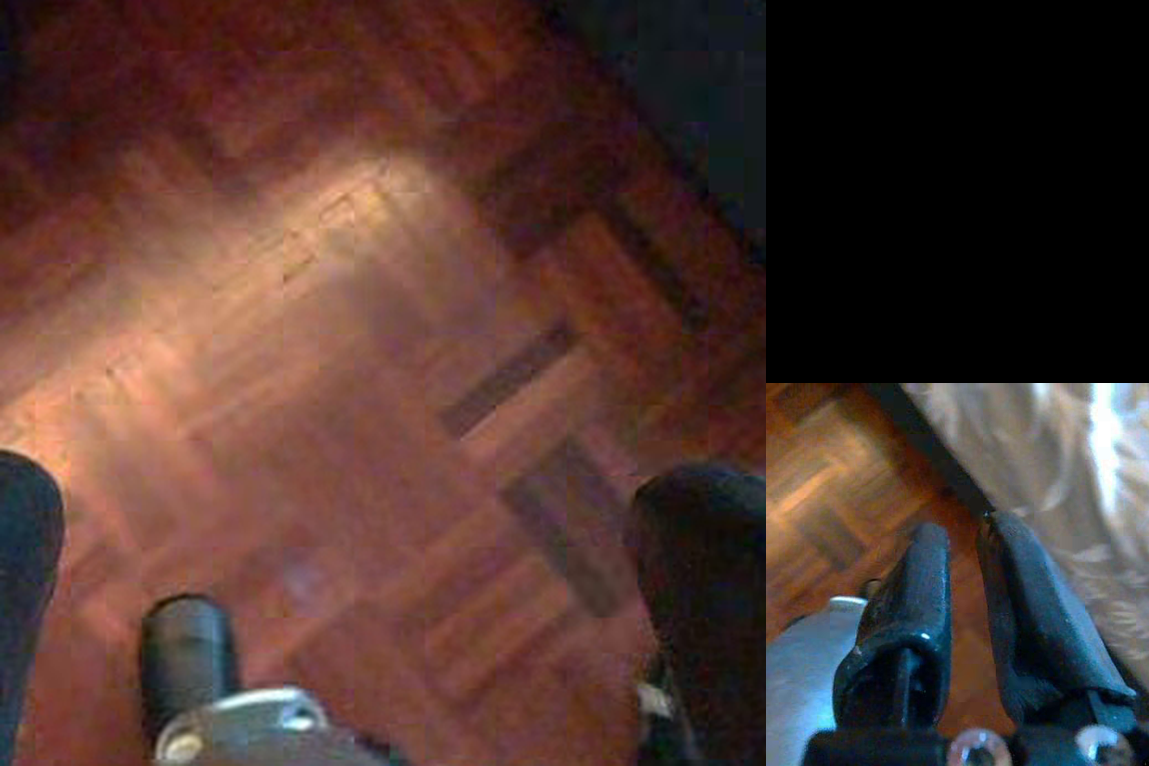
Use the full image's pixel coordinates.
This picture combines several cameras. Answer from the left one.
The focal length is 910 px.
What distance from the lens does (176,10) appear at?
67.7 centimetres

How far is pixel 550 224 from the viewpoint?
0.694 metres

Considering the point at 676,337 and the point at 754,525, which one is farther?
the point at 676,337

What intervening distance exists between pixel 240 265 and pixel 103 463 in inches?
6.95

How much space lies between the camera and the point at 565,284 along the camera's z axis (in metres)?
0.689

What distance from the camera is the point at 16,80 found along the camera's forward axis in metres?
0.640

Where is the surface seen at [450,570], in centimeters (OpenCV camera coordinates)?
(4.7, 13.6, 64.6)

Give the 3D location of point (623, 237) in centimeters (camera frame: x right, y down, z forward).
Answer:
(17.8, -10.8, 70.1)

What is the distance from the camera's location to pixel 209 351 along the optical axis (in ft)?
2.109

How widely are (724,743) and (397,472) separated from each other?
1.860ft

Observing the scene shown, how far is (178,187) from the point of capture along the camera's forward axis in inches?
25.86

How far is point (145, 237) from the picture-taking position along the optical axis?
0.648 meters

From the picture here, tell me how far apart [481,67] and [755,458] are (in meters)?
0.359

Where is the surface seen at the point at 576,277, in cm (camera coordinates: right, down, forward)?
(14.2, -7.7, 69.1)

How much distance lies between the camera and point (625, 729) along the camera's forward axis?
644mm

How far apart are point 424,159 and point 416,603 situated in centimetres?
32.9

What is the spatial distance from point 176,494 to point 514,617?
0.851ft

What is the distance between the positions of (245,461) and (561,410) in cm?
23.6

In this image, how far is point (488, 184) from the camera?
2.271 ft

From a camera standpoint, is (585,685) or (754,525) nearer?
(754,525)

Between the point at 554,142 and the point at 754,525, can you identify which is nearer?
the point at 754,525
